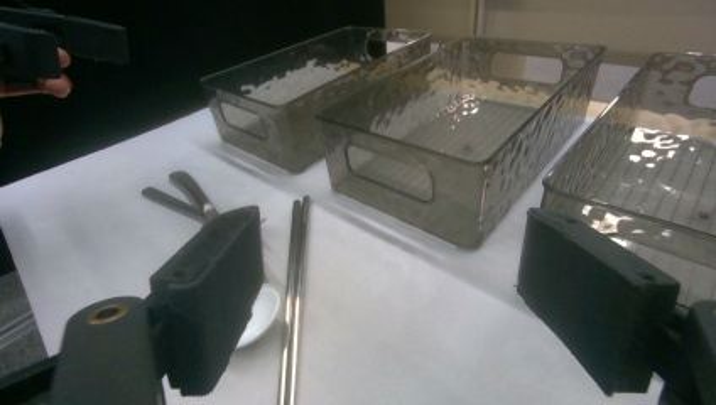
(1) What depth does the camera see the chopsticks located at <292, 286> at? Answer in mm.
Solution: 261 millimetres
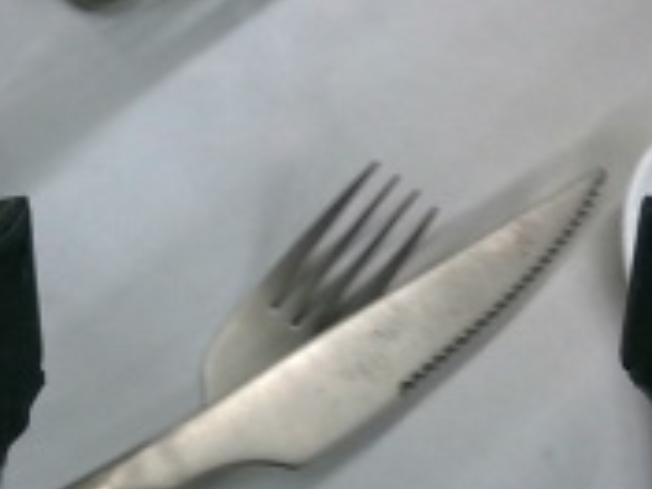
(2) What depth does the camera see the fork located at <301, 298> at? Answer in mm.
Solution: 184 millimetres
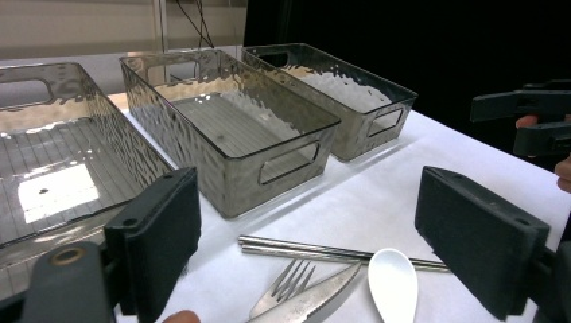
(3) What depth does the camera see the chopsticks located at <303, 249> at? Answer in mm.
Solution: 272 millimetres
